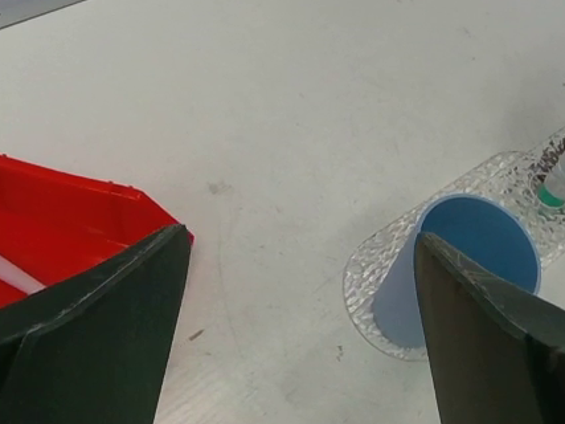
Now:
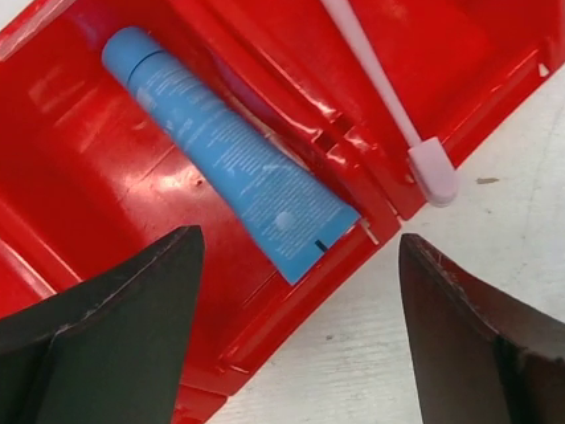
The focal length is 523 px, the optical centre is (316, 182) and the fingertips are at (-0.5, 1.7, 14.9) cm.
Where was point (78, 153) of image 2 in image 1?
out of view
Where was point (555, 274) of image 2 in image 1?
[276, 367]
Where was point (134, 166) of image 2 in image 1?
out of view
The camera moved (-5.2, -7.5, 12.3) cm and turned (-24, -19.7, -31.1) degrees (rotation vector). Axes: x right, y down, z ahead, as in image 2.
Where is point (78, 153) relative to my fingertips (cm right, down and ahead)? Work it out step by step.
Match in image 1: out of view, so can't triangulate
Depth ≈ 27.8 cm
Right of the camera = (x − centre x) × depth ÷ focal length = (78 − 316) × 27.8 ÷ 523 = -12.7 cm
Down from the camera = (y − centre y) × depth ÷ focal length = (153 − 182) × 27.8 ÷ 523 = -1.5 cm
Offset = (right, down, depth) − fingertips = (-12.7, -1.5, 27.8) − (-0.5, 1.7, 14.9) = (-12.2, -3.2, 12.9) cm
Would the fingertips close on that exact spot? no
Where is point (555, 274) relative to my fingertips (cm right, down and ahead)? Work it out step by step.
Match in image 1: (276, 367)
Lens distortion: small
Without the rotation = (276, 367) rotated by (24, 19.7, 31.1) degrees = (421, 153)
Parallax in x = 421 − 555 = -134 px
Pixels from centre = 421 − 316 = 105 px
Depth = (focal length × move right − pixels from centre × move ahead) ÷ parallax = (523 × (-5.2) − 105 × 12.3) ÷ (-134) = (-2719.6 − 1291.5) ÷ (-134) = -4011.1 ÷ (-134) = 29.9 cm
Right of the camera ≈ 13.8 cm
Down from the camera ≈ 5.4 cm
Offset = (right, down, depth) − fingertips = (13.8, 5.4, 29.9) − (-0.5, 1.7, 14.9) = (14.3, 3.7, 15.0) cm
Would the fingertips close on that exact spot? no
